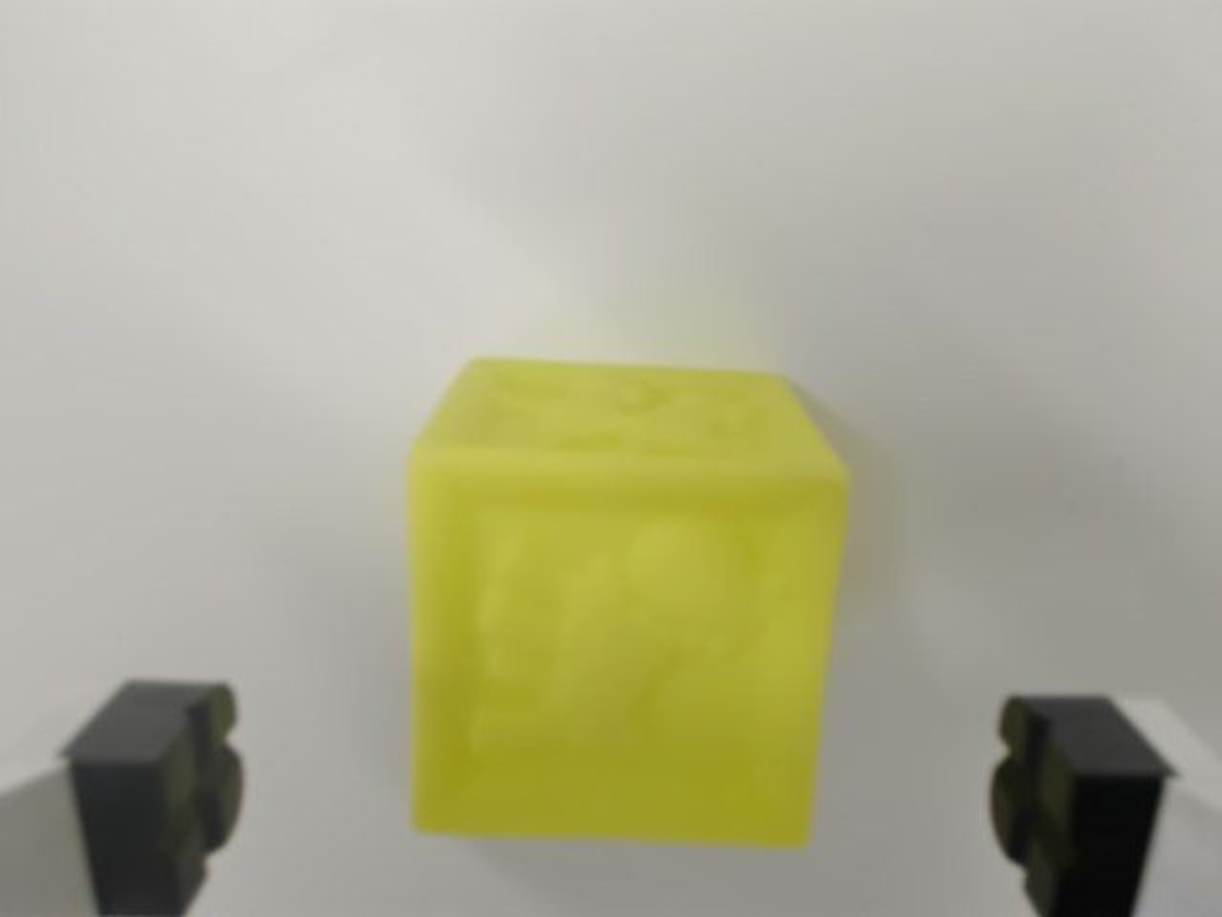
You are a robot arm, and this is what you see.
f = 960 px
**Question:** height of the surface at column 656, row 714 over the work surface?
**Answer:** It's 4.7 centimeters up.

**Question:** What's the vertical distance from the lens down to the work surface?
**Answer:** The camera is at 16.1 centimeters.

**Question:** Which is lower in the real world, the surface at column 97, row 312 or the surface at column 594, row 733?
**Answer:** It's the surface at column 97, row 312.

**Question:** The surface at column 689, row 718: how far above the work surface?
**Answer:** It's 4.7 centimeters up.

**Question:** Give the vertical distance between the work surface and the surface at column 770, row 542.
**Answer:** It's 4.8 centimeters up.

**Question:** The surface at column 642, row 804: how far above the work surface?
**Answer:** Its height is 5.0 centimeters.

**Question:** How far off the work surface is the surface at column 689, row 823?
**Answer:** It's 5.0 centimeters up.

